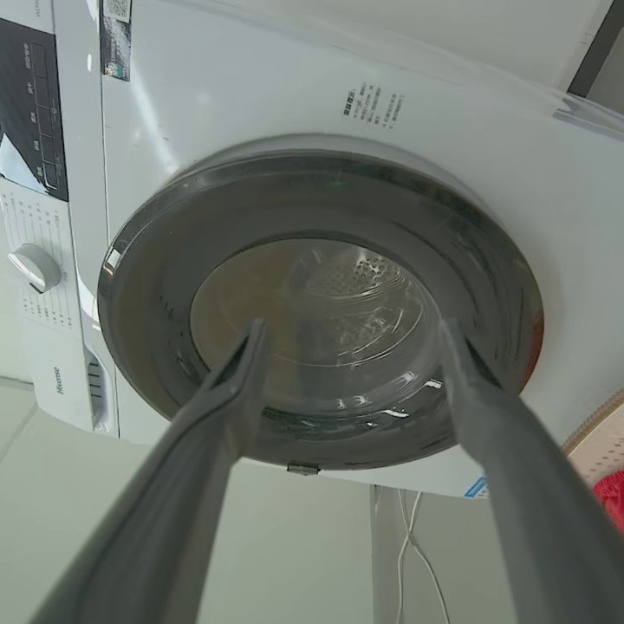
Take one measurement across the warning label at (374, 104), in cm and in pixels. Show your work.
Actual span ≈ 4.9 cm
Edges: (346, 95), (400, 113)
Span in the image = √((400 - 346)² + (113 - 95)²) = 57 px
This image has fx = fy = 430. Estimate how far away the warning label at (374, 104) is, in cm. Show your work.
Depth = focal length · actual span / span in the image = 430 · 4.9 / 57 = 37.0 cm
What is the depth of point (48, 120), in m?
0.389
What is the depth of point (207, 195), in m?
0.361
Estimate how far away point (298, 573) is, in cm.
123.8
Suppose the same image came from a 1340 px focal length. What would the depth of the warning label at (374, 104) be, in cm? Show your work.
Depth = focal length · actual span / span in the image = 1340 · 4.9 / 57 = 115.2 cm
